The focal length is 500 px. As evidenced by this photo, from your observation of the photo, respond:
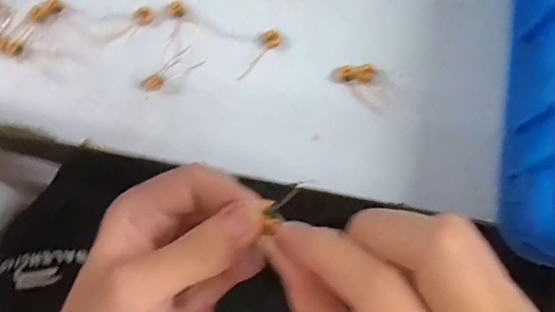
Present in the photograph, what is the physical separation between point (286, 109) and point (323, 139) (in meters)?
0.031

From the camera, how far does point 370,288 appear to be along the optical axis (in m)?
0.158

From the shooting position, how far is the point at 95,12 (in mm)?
339

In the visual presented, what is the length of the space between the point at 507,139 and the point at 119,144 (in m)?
0.242

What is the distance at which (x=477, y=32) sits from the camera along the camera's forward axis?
0.328m

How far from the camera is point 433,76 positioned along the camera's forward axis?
326 millimetres

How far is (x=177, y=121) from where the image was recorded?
1.066ft

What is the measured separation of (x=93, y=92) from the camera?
1.066 feet

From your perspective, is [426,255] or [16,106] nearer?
[426,255]

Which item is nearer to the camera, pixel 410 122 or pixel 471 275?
pixel 471 275

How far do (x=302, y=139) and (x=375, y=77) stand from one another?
0.206ft

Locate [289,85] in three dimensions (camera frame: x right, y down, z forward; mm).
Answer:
(8, -47, 328)

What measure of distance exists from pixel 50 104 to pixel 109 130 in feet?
0.137

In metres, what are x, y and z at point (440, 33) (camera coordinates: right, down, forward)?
(0.109, -0.082, 0.333)

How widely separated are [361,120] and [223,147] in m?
0.091

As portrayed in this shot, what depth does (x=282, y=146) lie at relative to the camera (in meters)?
0.322

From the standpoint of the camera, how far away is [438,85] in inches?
12.74

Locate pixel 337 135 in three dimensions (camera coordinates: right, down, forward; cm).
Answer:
(3.8, -1.3, 31.9)

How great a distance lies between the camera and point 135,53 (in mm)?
329

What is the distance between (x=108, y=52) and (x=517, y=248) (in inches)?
11.12

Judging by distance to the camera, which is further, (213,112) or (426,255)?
(213,112)
